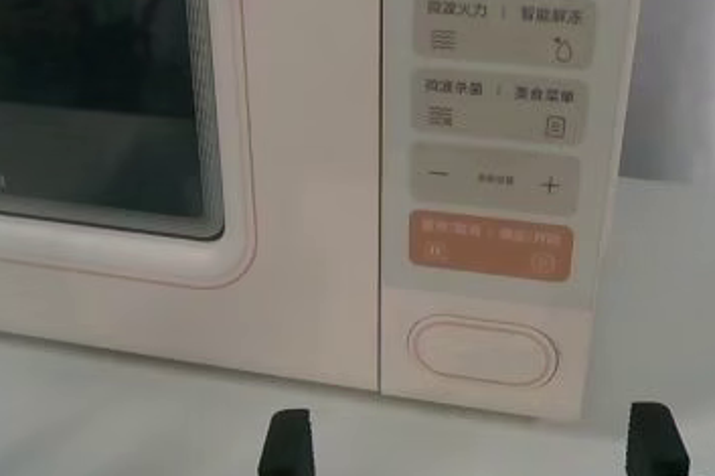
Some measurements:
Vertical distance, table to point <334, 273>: 2.7 inches
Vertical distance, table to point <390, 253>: 3.2 inches
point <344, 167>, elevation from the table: 4.4 inches
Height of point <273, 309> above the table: 1.8 inches
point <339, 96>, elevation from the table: 5.5 inches
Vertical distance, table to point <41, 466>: 0.0 inches
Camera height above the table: 9.2 inches
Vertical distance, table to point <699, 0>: 4.3 inches
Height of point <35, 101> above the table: 4.8 inches
